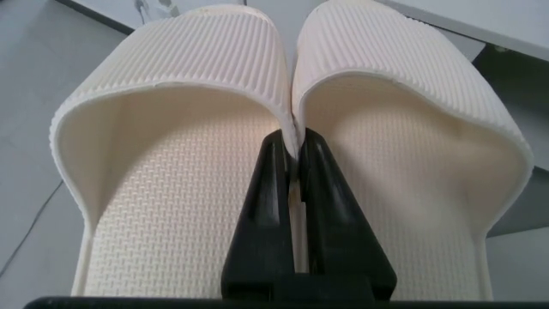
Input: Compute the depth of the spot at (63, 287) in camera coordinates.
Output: Roughly 853 mm
